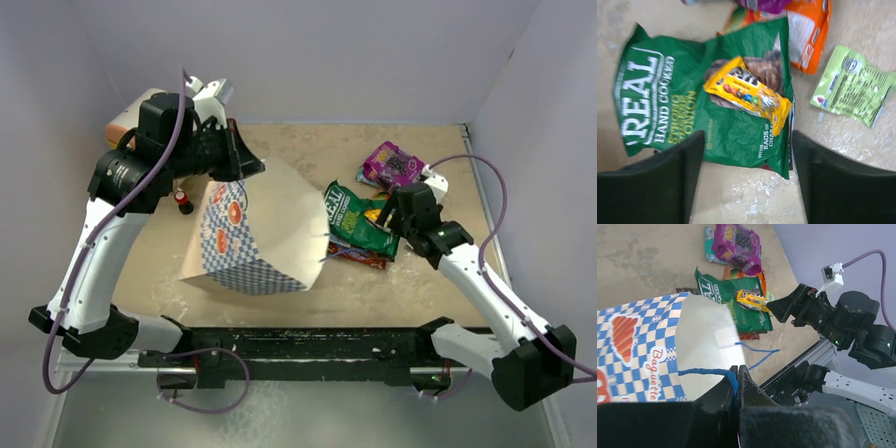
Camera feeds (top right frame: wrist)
1. To get my fingers lined up with the green bag at pixel (x=667, y=116), which way and how far do I move sideways? Give it in mm.
111 mm to the left
2. how far till the fingertips are even with the green bag at pixel (x=667, y=116)
Give it in mm.
approx. 72 mm
